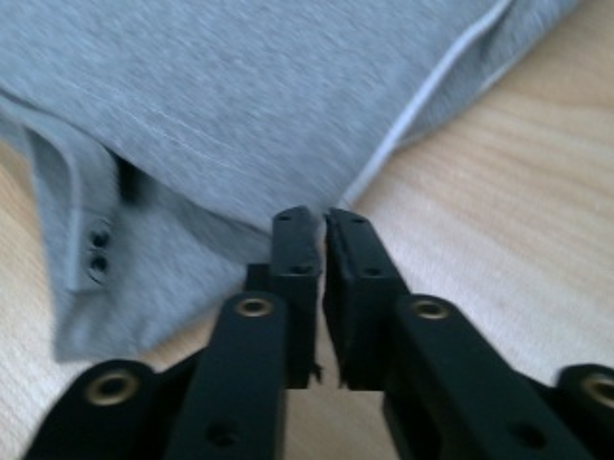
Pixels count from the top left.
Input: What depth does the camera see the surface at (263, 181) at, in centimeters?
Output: 12.1
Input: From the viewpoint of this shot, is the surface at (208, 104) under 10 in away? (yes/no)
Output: Yes.
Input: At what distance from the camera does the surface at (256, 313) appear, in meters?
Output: 0.070
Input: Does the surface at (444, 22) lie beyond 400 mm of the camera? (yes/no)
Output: No.
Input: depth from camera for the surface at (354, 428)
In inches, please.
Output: 4.4
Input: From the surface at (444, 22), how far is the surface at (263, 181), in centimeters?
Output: 9.5
